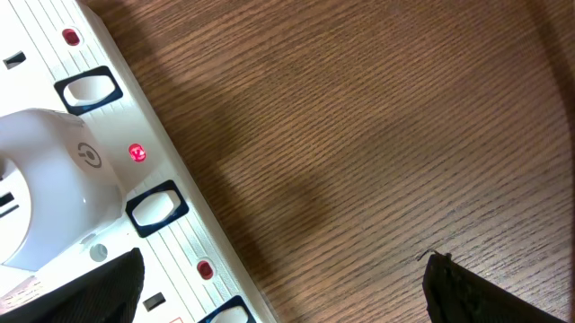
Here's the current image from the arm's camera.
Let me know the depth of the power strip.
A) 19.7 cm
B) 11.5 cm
B) 11.5 cm

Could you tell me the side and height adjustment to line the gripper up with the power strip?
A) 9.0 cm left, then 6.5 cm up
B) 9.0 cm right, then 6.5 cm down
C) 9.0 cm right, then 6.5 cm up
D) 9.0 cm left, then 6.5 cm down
A) 9.0 cm left, then 6.5 cm up

